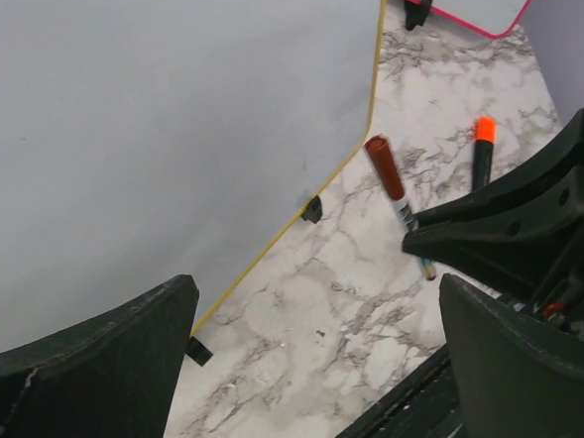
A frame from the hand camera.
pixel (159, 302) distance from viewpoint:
12.0 centimetres
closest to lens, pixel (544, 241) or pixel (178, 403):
pixel (544, 241)
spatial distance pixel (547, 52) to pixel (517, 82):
10.6 centimetres
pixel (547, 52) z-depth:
63.6 centimetres
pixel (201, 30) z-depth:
19.3 centimetres
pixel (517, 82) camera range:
59.5 centimetres
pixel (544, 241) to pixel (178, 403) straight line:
29.6 centimetres
